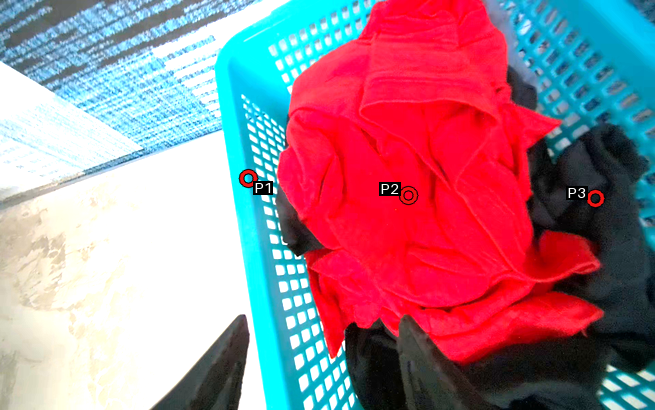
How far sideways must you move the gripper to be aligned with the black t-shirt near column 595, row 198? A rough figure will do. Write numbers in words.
right sixteen centimetres
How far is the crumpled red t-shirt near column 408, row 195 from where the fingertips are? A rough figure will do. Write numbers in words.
ten centimetres
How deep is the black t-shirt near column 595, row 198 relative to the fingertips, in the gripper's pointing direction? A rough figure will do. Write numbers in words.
six centimetres
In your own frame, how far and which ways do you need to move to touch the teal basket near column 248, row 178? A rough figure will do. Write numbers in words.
left five centimetres, up three centimetres, forward ten centimetres
